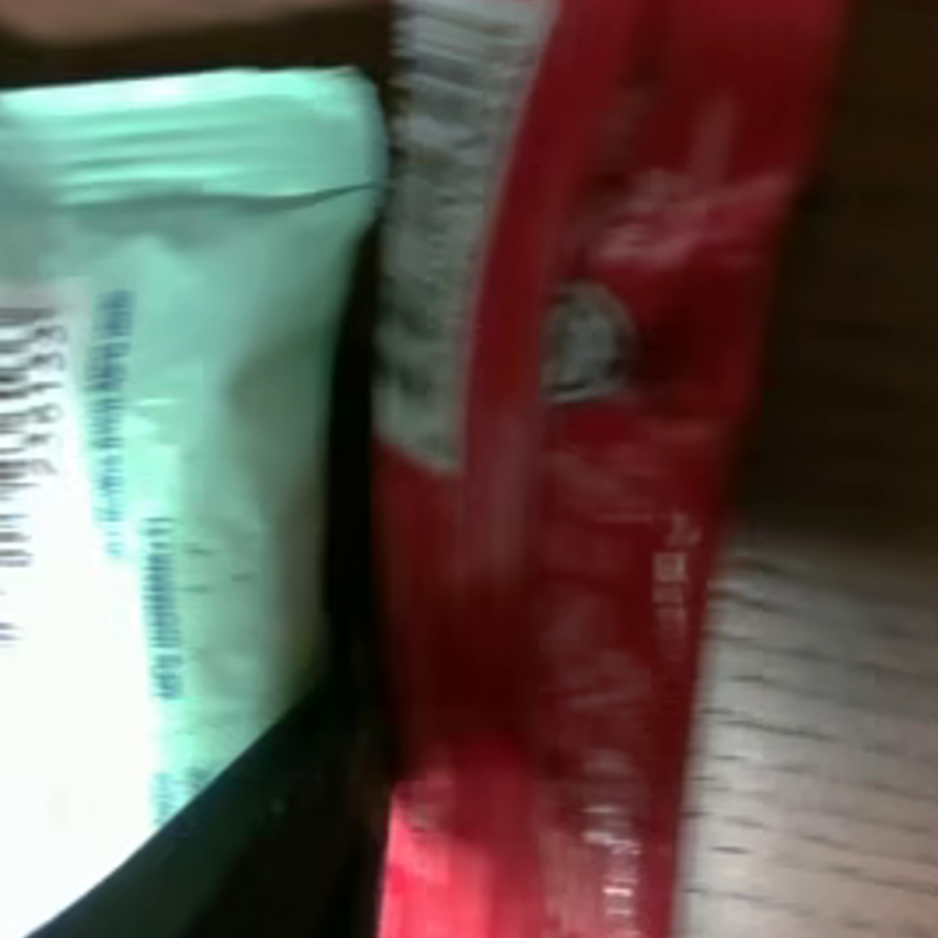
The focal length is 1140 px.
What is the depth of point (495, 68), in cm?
7.7
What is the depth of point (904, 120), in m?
0.09
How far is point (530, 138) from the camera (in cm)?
7.7
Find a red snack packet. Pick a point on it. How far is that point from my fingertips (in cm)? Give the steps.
Where the fingertips would meet: pixel (638, 758), depth ≈ 9.5 cm
Red snack packet: pixel (624, 8), depth ≈ 7.6 cm
Forward = object depth - fingertip depth = 7.6 - 9.5 = -1.9 cm
Right of the fingertips ≈ -0.1 cm
Down from the fingertips ≈ -5.7 cm
Straight-line distance = √(forward² + right² + down²) = √((-1.9)² + (-0.1)² + (-5.7)²) = 6.0 cm
